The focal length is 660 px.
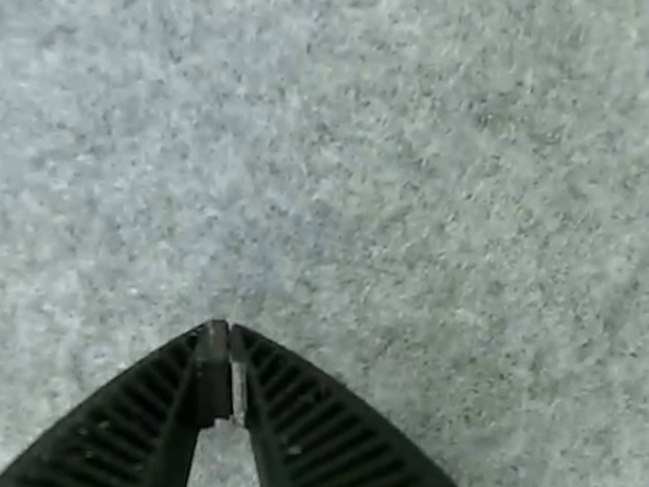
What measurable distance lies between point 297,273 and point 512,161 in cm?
4.8

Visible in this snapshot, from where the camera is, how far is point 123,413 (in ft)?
0.32

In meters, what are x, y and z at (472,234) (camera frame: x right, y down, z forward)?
(0.029, -0.002, 0.134)

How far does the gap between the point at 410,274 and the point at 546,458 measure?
0.166 feet

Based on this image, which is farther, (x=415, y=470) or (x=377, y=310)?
(x=377, y=310)

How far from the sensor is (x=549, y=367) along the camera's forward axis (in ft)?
0.47

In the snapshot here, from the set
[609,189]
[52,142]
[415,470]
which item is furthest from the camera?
[609,189]

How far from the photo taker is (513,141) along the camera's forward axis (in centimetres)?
13.3

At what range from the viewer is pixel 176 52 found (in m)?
0.12

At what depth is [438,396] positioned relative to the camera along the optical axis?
13.8 cm

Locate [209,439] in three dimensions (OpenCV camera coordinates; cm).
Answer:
(-2.2, 3.8, 12.8)

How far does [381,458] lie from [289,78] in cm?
6.8

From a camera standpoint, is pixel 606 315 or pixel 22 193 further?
pixel 606 315

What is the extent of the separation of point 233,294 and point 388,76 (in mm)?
51

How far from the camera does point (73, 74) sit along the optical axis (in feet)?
0.37

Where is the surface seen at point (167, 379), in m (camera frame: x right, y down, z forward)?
(-0.026, 0.023, 0.108)

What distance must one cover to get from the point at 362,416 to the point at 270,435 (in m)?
0.01

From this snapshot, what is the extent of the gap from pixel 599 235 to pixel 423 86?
0.157 ft

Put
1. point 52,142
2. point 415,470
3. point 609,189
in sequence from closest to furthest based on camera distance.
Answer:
1. point 415,470
2. point 52,142
3. point 609,189

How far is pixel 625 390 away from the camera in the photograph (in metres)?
0.15

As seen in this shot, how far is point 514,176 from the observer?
135 millimetres

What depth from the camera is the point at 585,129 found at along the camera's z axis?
137mm

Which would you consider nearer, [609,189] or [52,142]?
[52,142]
